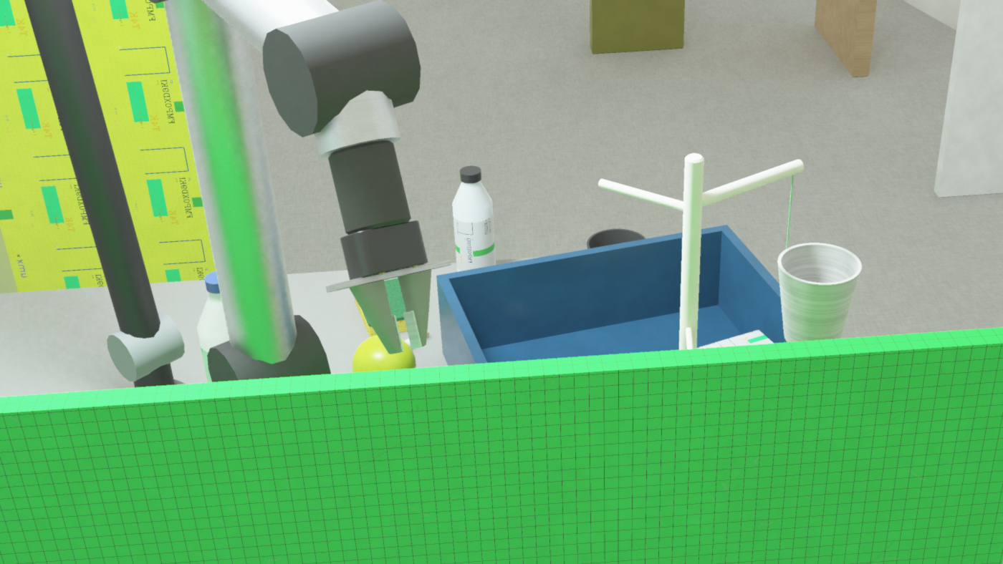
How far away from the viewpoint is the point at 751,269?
167.2 cm

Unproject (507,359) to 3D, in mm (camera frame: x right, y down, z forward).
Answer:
(8, 102, 1720)

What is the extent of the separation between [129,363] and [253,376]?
0.257 meters

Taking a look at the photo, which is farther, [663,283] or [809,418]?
[663,283]

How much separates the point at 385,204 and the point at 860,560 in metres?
0.484

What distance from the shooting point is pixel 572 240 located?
3704 millimetres

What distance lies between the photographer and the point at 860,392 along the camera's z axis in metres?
0.970

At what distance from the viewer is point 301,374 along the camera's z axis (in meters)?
1.409

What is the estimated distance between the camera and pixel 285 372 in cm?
139.7

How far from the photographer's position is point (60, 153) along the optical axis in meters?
2.896

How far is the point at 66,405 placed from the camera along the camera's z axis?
0.939 meters

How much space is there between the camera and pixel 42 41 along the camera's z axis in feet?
4.594

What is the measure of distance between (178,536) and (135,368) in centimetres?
59.0

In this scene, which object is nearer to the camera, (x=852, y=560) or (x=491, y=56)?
(x=852, y=560)

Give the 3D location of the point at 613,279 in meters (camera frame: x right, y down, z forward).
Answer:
(0.149, -0.003, 1.743)

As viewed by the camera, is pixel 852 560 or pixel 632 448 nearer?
pixel 632 448

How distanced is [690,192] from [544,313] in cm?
52.8
